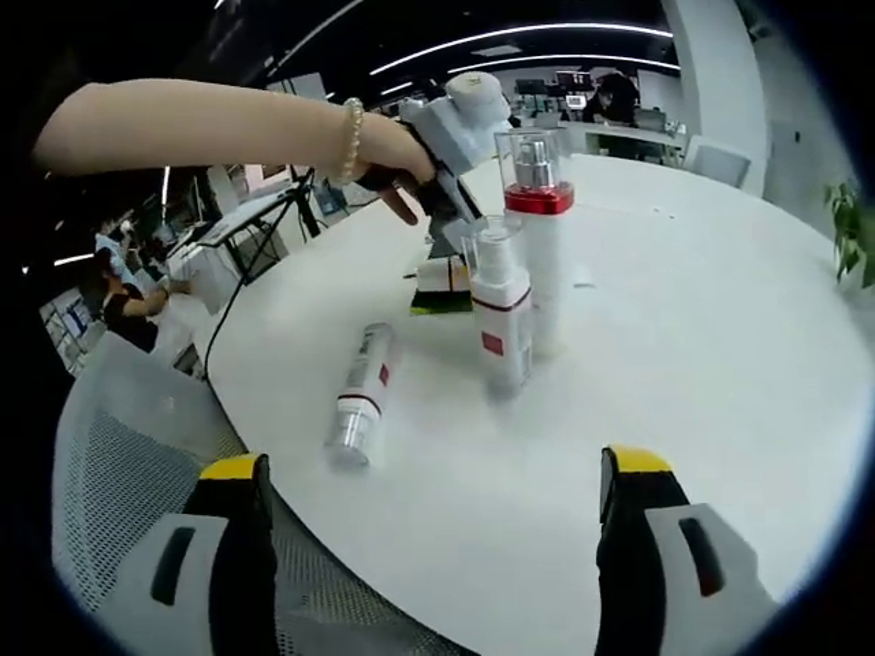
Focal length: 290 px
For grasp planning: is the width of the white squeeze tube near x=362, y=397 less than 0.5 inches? No
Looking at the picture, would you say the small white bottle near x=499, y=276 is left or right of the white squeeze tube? right
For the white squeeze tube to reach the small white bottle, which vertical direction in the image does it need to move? up
